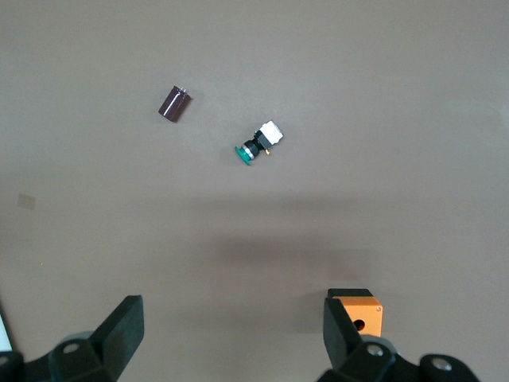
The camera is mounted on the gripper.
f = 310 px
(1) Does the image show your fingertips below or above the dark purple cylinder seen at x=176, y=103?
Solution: In the image, the fingertips are below the dark purple cylinder seen at x=176, y=103.
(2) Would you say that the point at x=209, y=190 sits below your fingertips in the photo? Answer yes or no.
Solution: No.
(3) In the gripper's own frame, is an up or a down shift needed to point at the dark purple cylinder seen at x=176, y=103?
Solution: Move the gripper up.
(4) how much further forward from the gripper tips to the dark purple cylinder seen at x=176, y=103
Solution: Still 35.2 cm.
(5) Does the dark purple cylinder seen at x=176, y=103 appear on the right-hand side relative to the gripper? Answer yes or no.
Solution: no
